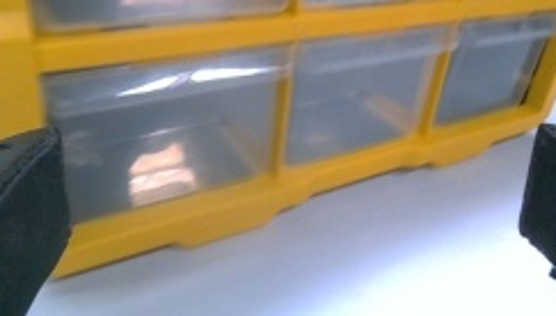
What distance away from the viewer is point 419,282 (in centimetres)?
26.9

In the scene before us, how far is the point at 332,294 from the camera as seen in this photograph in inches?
9.98

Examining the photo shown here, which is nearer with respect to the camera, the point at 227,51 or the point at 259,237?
the point at 227,51

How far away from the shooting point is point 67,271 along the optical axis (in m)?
0.235

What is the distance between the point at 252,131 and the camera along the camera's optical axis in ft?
0.885

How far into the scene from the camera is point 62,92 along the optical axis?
187 mm

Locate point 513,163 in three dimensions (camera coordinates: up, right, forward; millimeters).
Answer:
(-3, 174, 381)

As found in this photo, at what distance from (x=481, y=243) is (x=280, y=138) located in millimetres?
133

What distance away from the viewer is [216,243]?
0.896 feet

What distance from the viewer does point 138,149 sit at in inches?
9.38

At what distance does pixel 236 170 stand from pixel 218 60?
0.074 metres

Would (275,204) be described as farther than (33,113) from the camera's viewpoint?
Yes

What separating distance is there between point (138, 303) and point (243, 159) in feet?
0.302

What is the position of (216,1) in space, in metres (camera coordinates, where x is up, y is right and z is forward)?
(0.069, -0.027, 0.214)

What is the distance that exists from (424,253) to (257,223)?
9.4 cm

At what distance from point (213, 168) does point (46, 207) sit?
183mm

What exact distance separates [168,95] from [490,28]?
0.721 ft

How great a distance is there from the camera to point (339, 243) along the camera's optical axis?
286mm

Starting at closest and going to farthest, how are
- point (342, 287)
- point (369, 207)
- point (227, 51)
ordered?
point (227, 51)
point (342, 287)
point (369, 207)

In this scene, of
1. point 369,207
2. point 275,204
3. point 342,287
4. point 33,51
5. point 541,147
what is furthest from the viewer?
point 369,207

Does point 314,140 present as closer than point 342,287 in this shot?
No

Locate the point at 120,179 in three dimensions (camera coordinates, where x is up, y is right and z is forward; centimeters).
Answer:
(-1.1, -7.8, 24.2)

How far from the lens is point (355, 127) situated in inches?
12.41
